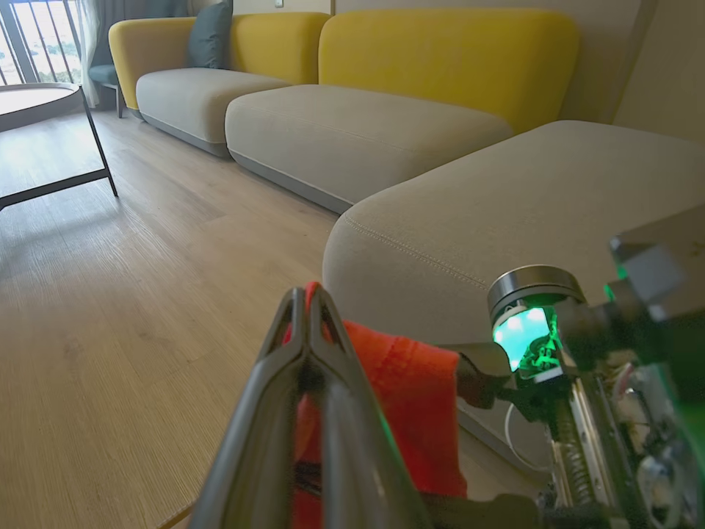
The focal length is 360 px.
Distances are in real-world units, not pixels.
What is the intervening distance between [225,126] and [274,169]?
0.530 metres

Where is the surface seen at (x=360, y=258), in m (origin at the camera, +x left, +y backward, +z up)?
(-0.012, -0.658, 0.010)

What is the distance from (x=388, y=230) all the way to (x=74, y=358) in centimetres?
78.9

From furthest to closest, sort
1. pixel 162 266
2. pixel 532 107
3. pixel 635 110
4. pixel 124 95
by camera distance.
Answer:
pixel 124 95
pixel 635 110
pixel 532 107
pixel 162 266

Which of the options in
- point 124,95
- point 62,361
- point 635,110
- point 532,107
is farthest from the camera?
point 124,95

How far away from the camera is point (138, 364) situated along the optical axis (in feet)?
2.609

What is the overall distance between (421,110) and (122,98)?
2.691 m

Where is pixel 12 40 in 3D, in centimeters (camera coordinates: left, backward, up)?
(276.6, -253.1, 182.8)

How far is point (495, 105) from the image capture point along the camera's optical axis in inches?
54.22

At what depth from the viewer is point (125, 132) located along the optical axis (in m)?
2.285

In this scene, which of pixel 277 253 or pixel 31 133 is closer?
pixel 277 253

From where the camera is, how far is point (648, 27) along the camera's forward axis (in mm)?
1353

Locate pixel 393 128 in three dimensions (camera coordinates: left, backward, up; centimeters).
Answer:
(-12.5, -113.4, 42.4)

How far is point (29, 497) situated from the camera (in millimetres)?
558

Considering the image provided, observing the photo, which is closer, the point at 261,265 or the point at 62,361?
the point at 62,361

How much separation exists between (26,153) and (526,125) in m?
2.644

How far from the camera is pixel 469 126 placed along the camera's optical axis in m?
1.201

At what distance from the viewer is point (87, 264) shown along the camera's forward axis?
42.93 inches

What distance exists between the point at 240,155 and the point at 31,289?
1.013 m

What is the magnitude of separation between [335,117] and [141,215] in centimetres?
85.4

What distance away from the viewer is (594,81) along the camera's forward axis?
1.422m

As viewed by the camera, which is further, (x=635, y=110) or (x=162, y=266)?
(x=635, y=110)

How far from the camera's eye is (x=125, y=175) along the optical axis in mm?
1689
